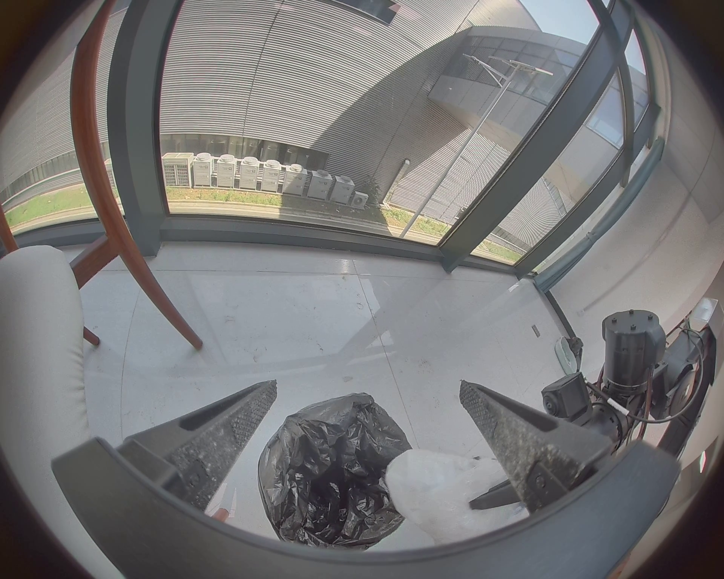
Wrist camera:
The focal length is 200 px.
Q1. If I'm looking through this camera, how far away is the spot at pixel <338, 463>, in meters? Just the number.
A1. 0.222

